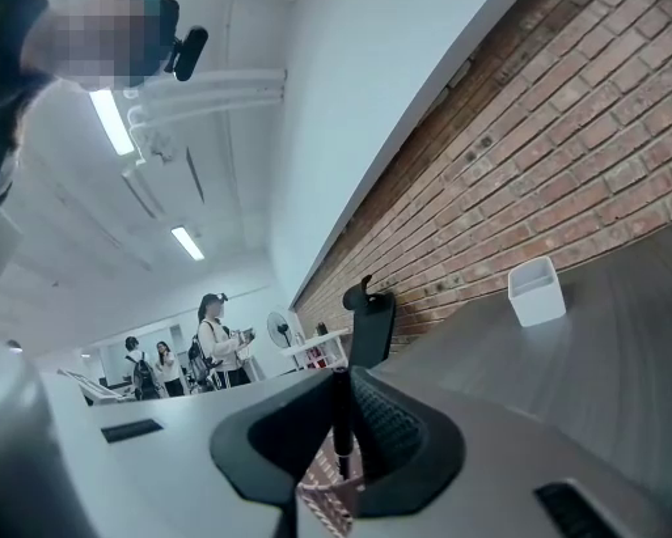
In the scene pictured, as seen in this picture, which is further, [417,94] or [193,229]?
[193,229]

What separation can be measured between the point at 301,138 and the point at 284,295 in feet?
11.28

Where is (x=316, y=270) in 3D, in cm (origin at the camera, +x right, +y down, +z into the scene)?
(-22.7, 1.5, 226.7)

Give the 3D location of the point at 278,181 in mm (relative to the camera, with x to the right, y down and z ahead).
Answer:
(-689, -1039, 2201)

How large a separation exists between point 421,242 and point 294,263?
1977mm

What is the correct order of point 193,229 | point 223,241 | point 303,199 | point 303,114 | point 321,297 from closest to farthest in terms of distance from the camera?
point 303,114 → point 303,199 → point 321,297 → point 193,229 → point 223,241

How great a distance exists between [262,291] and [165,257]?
2.44 metres

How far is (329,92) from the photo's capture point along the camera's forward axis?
86.1cm

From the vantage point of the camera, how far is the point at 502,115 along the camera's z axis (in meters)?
0.38

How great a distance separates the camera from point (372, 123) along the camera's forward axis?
696 mm

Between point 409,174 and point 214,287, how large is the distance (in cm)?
478.2

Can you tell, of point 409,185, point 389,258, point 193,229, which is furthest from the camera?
point 193,229

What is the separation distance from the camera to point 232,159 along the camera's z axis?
2221 millimetres

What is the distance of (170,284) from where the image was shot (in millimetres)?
3958

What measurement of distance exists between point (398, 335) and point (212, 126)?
2792 millimetres

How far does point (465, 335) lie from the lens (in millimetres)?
378

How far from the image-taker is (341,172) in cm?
100.6

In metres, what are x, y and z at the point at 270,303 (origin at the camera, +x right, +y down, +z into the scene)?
(-1.547, 0.796, 4.510)

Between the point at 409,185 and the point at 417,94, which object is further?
the point at 409,185

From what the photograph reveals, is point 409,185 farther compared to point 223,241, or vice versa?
point 223,241

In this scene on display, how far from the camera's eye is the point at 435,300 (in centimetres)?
83.9

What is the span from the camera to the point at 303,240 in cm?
192.7

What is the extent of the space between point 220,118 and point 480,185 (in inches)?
100.33
